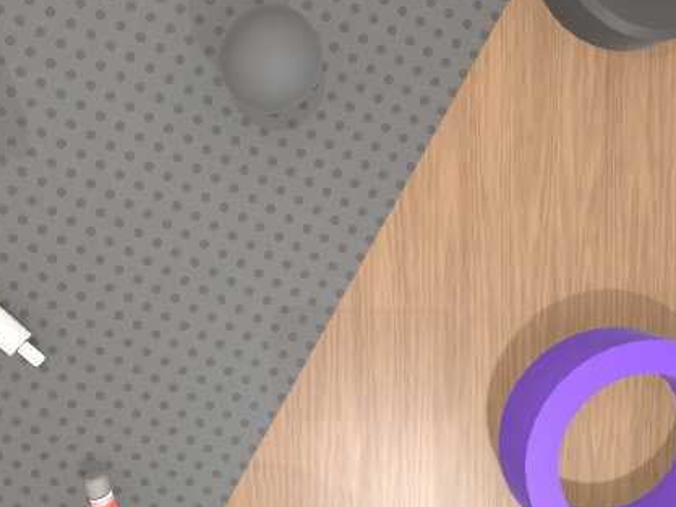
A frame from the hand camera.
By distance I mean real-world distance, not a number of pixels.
Question: need distance the spot at column 608, row 331 to the spot at column 44, row 174
Answer: 25.8 centimetres

Question: Depth order question: does the spot at column 44, row 174 come after the spot at column 608, row 331 going away from the camera? True or false?
Answer: false

Question: Roughly how far is the spot at column 446, row 374 from the spot at column 104, row 222 in the actual scene?
Answer: 16.8 centimetres

